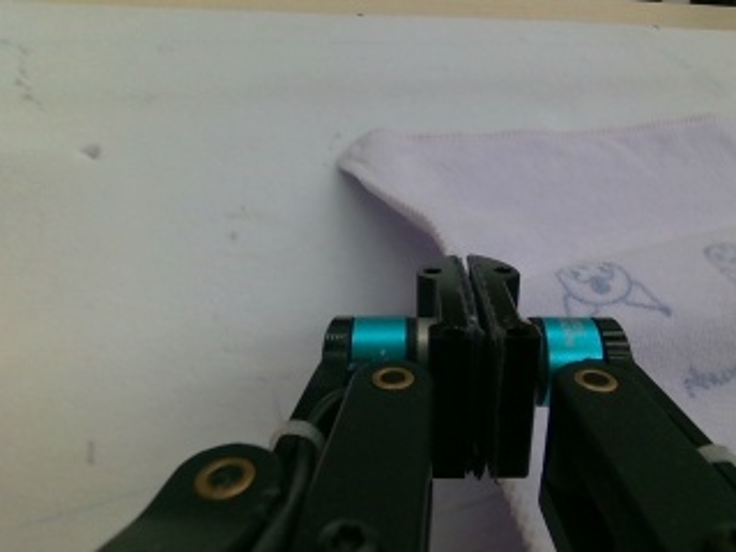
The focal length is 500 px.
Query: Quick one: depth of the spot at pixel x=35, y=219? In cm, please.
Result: Roughly 15.6 cm
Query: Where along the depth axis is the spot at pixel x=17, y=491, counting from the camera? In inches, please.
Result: Roughly 4.5 in
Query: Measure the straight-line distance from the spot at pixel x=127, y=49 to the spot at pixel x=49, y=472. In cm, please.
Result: Roughly 16.6 cm
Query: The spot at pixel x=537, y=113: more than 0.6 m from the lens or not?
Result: No
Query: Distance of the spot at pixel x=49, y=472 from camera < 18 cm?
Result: Yes
